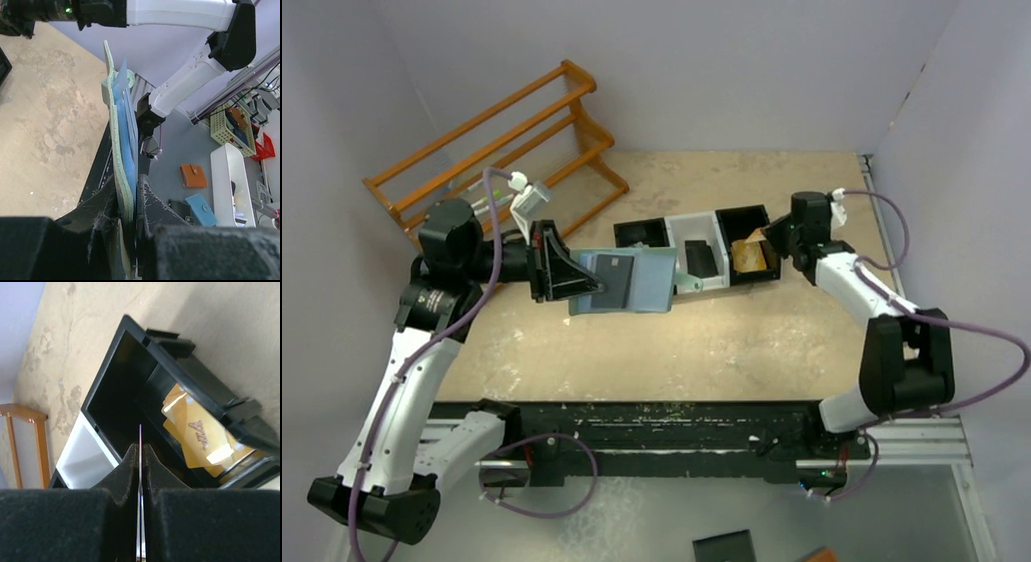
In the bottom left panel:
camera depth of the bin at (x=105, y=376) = 9.1 inches.
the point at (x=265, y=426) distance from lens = 7.8 inches.
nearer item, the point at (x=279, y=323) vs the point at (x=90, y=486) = The point at (x=279, y=323).
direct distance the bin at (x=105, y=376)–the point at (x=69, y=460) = 5.9 inches.
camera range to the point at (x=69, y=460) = 12.7 inches.
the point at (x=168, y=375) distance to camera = 10.5 inches.
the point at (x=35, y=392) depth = 20.0 inches.
